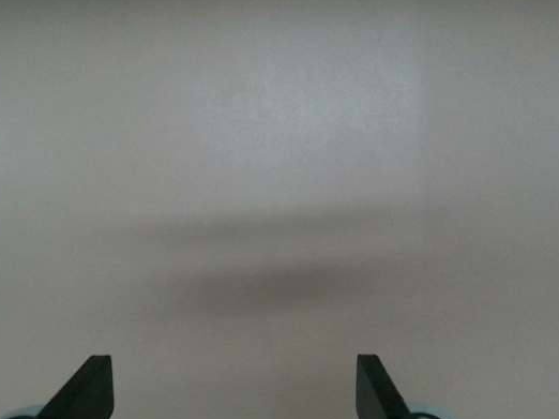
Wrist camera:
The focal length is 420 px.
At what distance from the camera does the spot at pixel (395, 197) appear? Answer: About 52.5 cm
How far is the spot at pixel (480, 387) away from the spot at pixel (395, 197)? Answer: About 27.7 cm
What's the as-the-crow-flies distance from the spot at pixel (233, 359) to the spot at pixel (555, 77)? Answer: About 53.1 cm
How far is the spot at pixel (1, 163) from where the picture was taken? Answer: About 52.9 cm
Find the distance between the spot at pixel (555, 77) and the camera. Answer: About 50.2 cm
